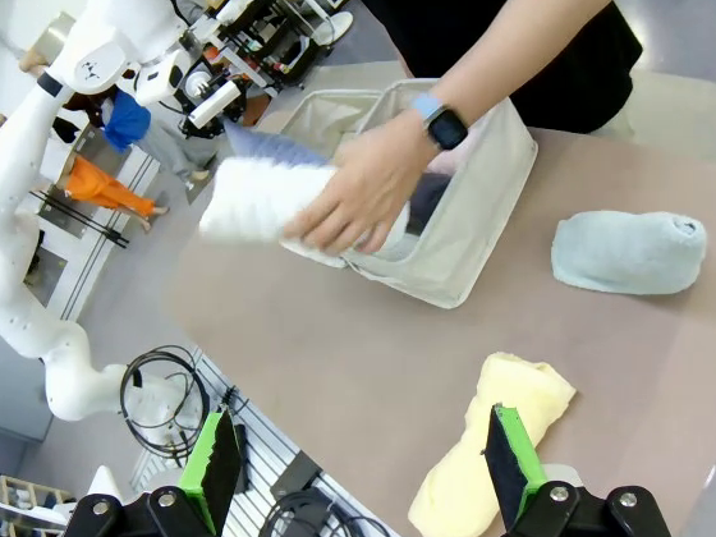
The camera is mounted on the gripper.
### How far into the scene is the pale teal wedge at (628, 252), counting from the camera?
It's roughly 37.4 cm from the lens.

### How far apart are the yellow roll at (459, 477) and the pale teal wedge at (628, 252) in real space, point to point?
28.0 cm or so.

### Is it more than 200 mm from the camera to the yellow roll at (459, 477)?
Yes

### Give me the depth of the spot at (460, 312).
Roughly 60.3 cm.

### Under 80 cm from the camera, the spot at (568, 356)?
Yes

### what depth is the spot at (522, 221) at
I'd say 60.4 cm.

